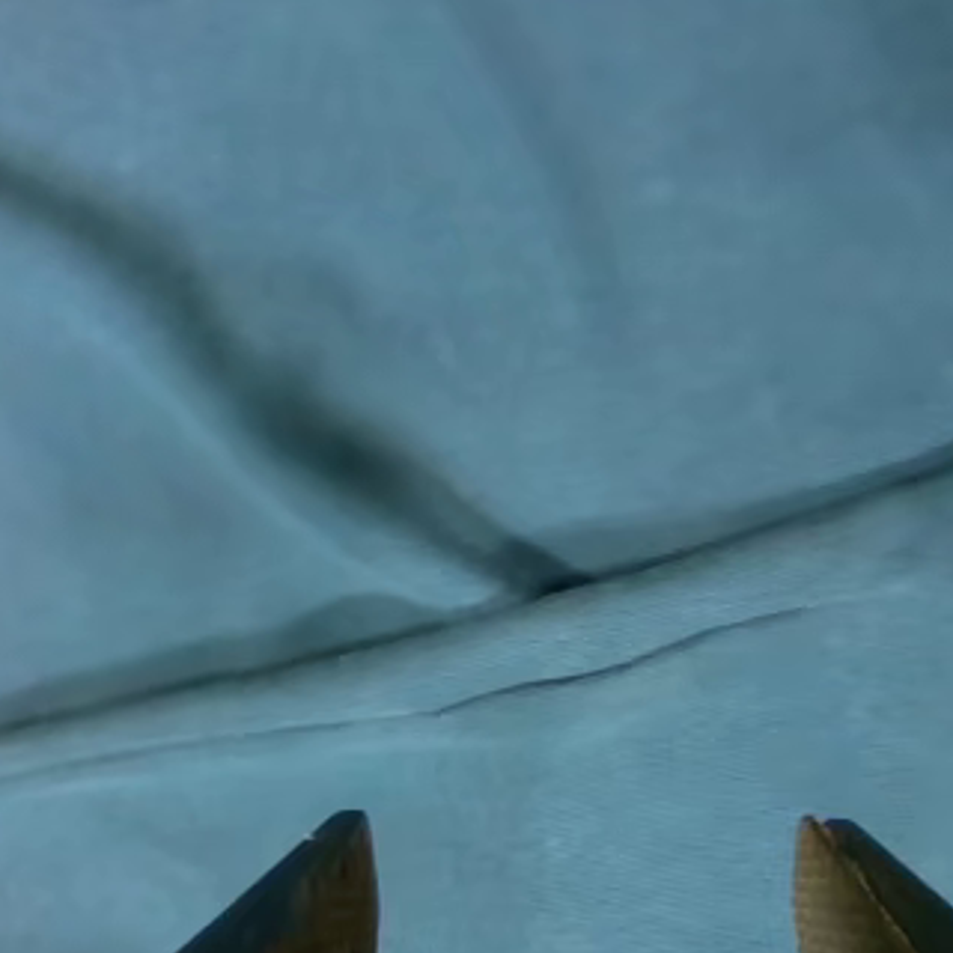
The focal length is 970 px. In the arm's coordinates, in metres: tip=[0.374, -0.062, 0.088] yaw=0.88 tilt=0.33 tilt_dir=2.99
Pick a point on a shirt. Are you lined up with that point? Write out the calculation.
Shirt: pixel (555, 617)
Going straight down, the gripper lands at: (696, 614)
Error right in the picture ~ -0.029 m
Error up in the picture ~ -0.003 m
Picture right, in the arm's axes = (cos(yaw), sin(yaw)) = (cos(0.88), sin(0.88)) = (0.637, 0.771)
Picture up, in the arm's axes = (-sin(yaw), cos(yaw)) = (-0.771, 0.637)
Move = error right * picture right + error up * picture up = -0.029 * (0.637, 0.771) + (-0.003) * (-0.771, 0.637) = (-0.016, -0.024) m
New position = tip + move = (0.374, -0.062) + (-0.016, -0.024) = (0.358, -0.086) m
Distance to move = sqrt((-0.016)**2 + (-0.024)**2) = 0.029 m
Lined up (within 0.02 m)? 0.029 >= 0.02, so no
